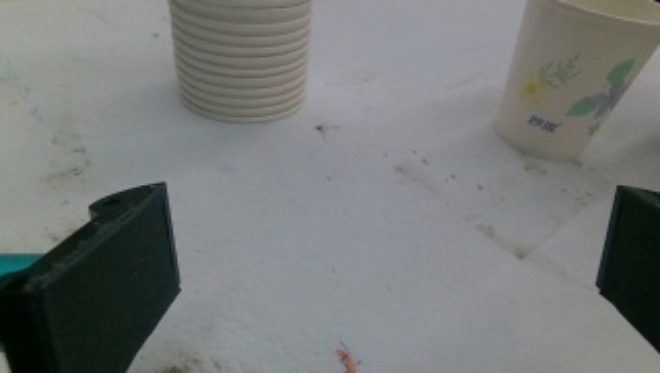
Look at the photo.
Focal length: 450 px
Given 30 centimeters, is the single flowered paper cup located at (586, 66) nearer the camera than that? Write 1 for yes and 0 for no.
=> 1
Given 30 centimeters, is the spot at pixel (188, 56) nearer the camera than that? Write 1 for yes and 0 for no.
=> 1
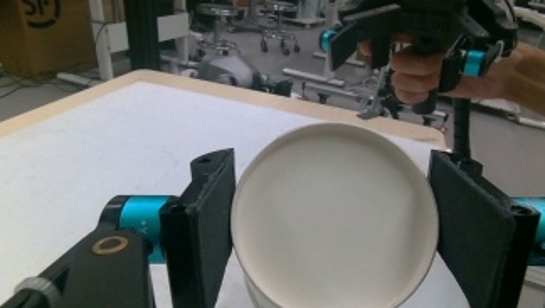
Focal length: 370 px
Given 60 centimeters, is the white mat located at (52, 157) nearer the camera than that? Write 1 for yes and 0 for no.
=> 1
Given 100 centimeters, is the spot at pixel (497, 159) nearer the camera than that? Write 1 for yes and 0 for no.
=> 0
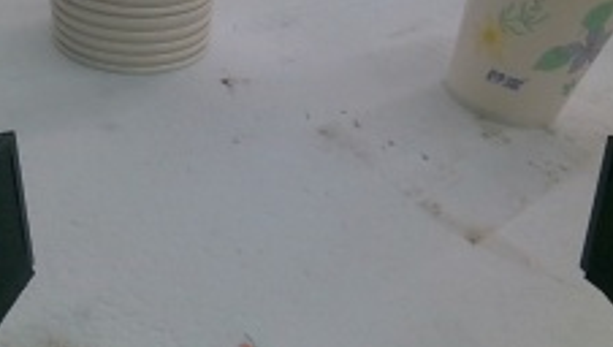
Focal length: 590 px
Given 10 centimeters, is the spot at pixel (96, 210) nearer the camera than that? Write 1 for yes and 0 for no.
=> 0
Given 20 centimeters, is the spot at pixel (584, 14) nearer the camera than that? Write 1 for yes and 0 for no.
=> 0
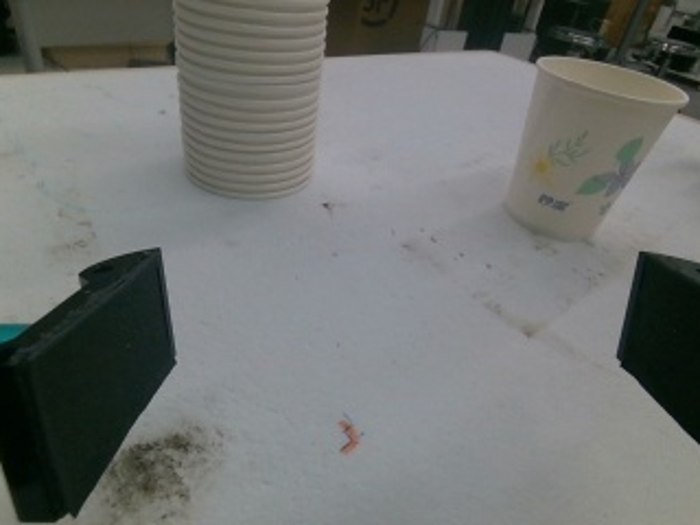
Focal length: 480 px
Given 20 centimeters, is the spot at pixel (403, 90) nearer the camera than that? Write 1 for yes and 0 for no.
=> 0
Given 60 centimeters, is the tapered cream paper cup located at (591, 149) nearer the camera than that? Write 1 for yes and 0 for no.
=> 1
